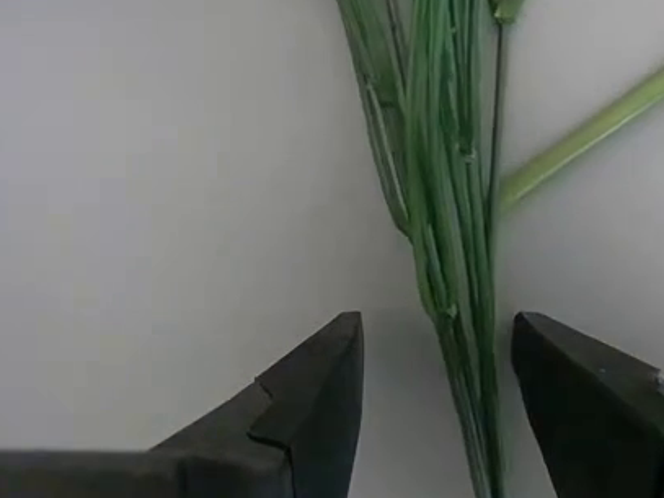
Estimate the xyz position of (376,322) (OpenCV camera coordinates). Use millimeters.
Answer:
(10, 16, 113)

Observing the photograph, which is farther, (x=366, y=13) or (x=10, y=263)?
(x=10, y=263)

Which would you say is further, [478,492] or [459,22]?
[478,492]

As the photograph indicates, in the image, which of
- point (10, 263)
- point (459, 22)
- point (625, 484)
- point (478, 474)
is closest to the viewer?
point (625, 484)

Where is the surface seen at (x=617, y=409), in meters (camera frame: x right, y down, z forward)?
(0.035, 0.020, 0.061)

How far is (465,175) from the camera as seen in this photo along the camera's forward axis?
0.312 ft

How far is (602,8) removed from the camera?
0.295 feet

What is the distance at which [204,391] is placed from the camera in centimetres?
12.7

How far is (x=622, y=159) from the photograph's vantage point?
0.309 feet

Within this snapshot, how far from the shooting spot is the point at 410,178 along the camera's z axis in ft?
0.315

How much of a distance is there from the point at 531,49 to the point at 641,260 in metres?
0.046

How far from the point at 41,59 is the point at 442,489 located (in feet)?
0.422

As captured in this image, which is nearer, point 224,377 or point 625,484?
point 625,484

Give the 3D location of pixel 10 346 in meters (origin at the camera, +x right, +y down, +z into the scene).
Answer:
(-0.078, 0.024, 0.138)

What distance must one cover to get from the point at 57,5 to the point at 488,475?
13.5 centimetres

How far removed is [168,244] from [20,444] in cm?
6.8

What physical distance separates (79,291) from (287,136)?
0.207ft

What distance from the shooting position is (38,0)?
0.118 m

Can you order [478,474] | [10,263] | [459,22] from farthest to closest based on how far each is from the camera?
1. [10,263]
2. [478,474]
3. [459,22]

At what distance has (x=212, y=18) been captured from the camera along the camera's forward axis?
109 millimetres

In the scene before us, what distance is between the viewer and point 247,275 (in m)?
0.119

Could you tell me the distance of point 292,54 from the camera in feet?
0.349

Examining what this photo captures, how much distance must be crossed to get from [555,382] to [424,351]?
1.39 inches
